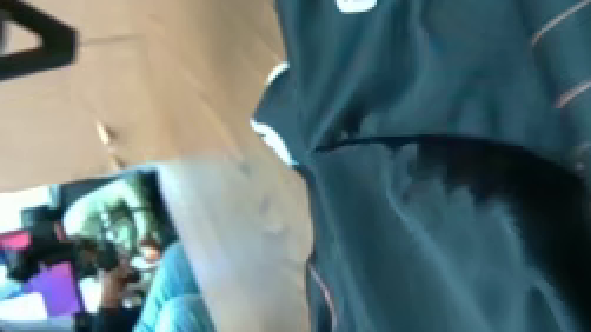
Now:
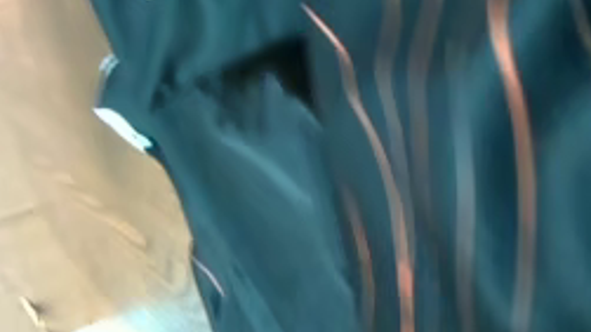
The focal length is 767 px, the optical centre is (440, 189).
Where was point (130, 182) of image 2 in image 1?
[244, 104]
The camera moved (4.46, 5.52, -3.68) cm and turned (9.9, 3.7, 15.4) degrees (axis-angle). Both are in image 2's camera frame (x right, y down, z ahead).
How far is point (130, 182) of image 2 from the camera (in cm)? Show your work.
Match in image 1: (244, 104)
Lens distortion: small
Corrected for the turn = (244, 104) rotated by (-9.9, -3.7, -15.4) degrees = (192, 298)
Disparity in y = 298 - 182 = 116 px
Pixels from centre = 298 - 189 = 109 px
Depth = (focal length * move down - pixels from centre * move ahead) / disparity = (767 * 5.52 - 109 * (-3.68)) / 116 = (4233.84 - (-401.12)) / 116 = 4634.96 / 116 = 40.0 cm
